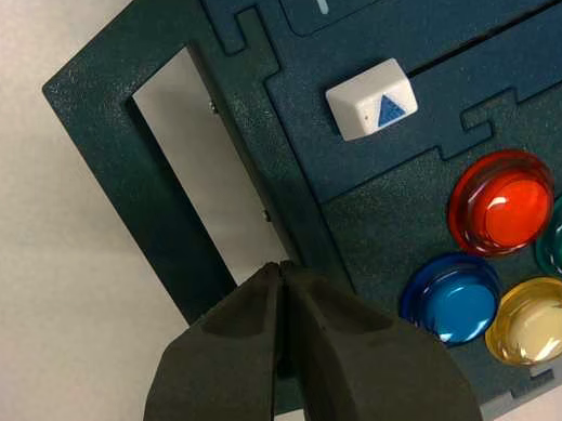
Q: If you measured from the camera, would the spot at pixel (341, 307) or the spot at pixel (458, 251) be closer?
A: spot at pixel (341, 307)
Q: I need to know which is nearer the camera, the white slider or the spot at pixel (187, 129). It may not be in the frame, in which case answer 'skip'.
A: white slider
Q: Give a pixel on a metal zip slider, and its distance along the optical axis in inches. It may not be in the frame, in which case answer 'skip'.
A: skip
